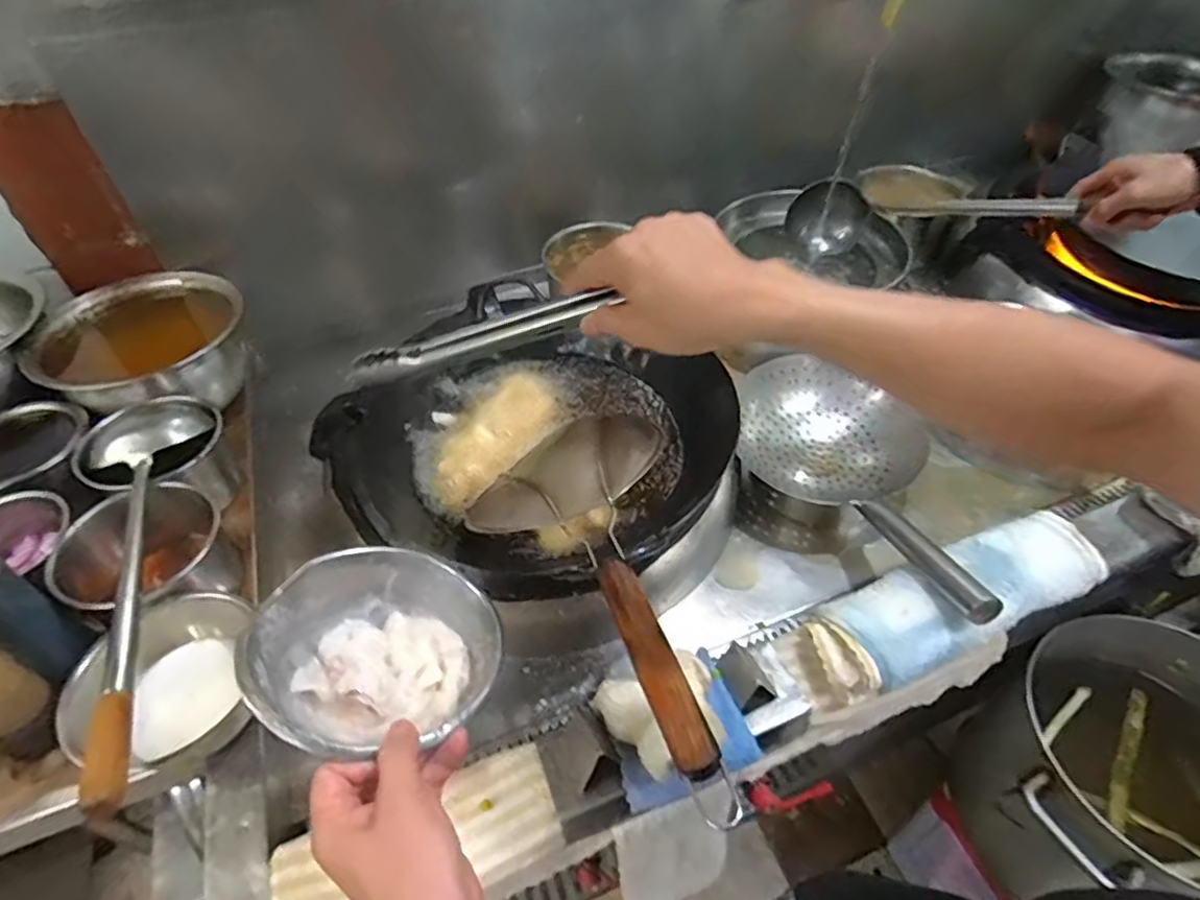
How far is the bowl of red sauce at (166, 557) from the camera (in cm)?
71.1
